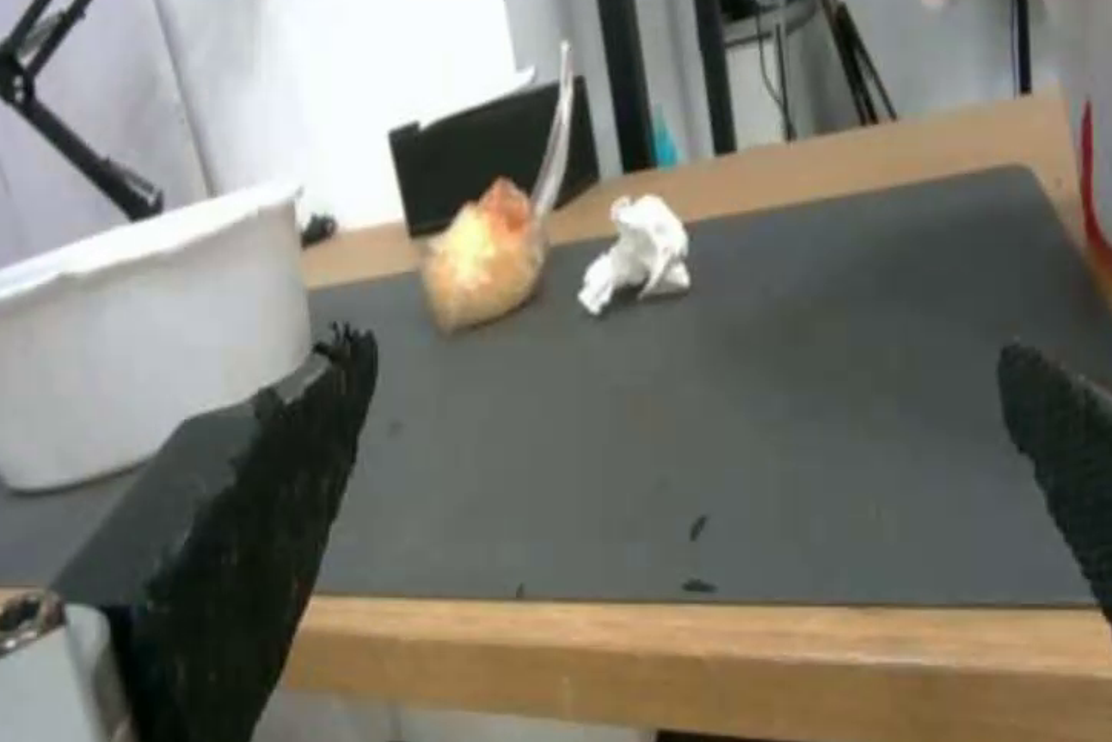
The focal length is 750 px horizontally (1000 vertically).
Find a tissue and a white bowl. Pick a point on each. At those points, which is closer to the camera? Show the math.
Tissue: at (650, 255), depth ≈ 46.7 cm
White bowl: at (76, 352), depth ≈ 40.6 cm
Compare the depths: 40.6 < 46.7
Closer: white bowl
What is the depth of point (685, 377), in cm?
36.7
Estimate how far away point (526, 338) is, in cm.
47.2
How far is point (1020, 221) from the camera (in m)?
0.434
